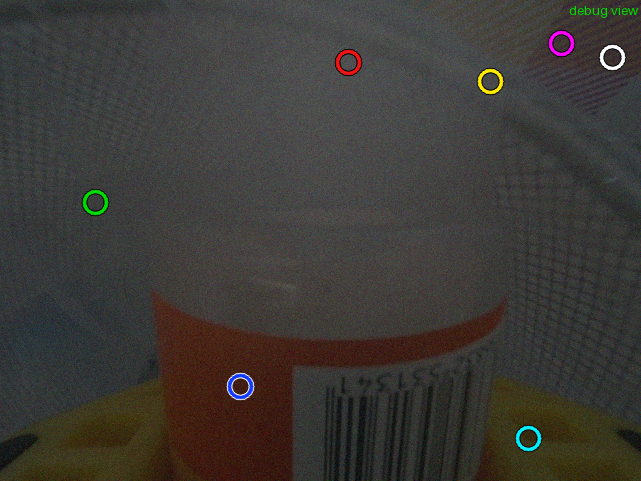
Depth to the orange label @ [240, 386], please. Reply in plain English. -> That's 4.5 centimeters.
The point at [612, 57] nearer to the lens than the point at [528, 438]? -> no
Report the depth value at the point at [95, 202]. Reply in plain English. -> Its depth is about 13.9 centimeters.
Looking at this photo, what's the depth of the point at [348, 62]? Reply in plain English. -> Somewhere near 9.0 centimeters.
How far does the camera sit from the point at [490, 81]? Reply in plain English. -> Looks like 7.9 centimeters.
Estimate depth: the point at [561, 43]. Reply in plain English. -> Maybe 29.1 centimeters.
